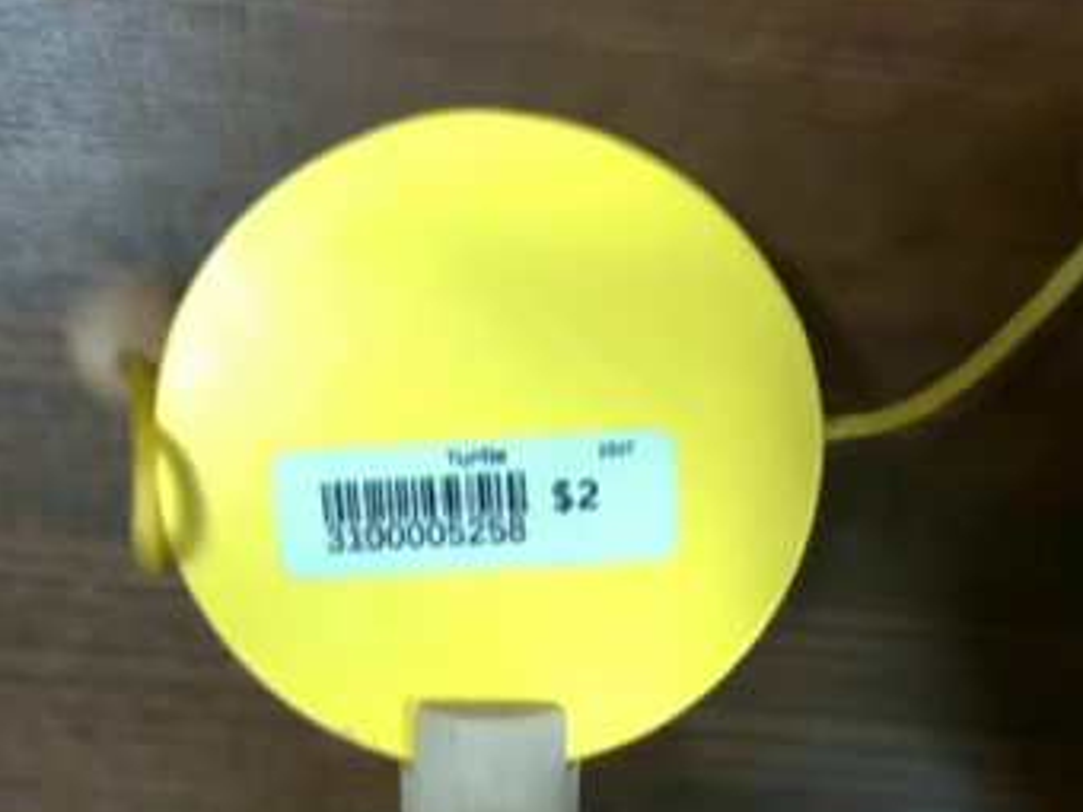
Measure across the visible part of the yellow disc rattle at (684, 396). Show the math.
Real size ≈ 3.9 cm
Edges: (671, 169), (702, 697)
Apparent size = √((702 - 671)² + (697 - 169)²) = 529 px
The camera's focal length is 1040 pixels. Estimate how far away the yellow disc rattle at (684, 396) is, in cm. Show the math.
Distance = focal length × real size / apparent size = 1040 × 3.9 / 529 = 7.7 cm
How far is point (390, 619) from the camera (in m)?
0.078
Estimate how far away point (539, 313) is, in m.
0.074
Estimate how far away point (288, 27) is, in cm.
8.7
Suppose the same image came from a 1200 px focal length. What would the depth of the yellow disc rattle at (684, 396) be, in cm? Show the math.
Distance = focal length × real size / apparent size = 1200 × 3.9 / 529 = 8.8 cm
